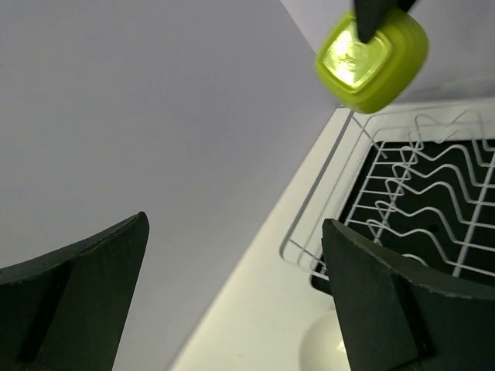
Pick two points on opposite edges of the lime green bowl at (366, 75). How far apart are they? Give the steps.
True size ≈ 9.1 cm
Opposite edges: (337, 24), (405, 86)
Size in the image = √((405 − 337)² + (86 − 24)²) = 92 px
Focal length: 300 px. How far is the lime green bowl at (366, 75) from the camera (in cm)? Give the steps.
Depth = focal length × true size ÷ size in the image = 300 × 9.1 ÷ 92 = 29.7 cm
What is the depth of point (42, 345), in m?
0.07
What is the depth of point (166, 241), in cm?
59.7
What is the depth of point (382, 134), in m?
0.63
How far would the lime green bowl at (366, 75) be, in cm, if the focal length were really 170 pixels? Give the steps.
Depth = focal length × true size ÷ size in the image = 170 × 9.1 ÷ 92 = 16.8 cm
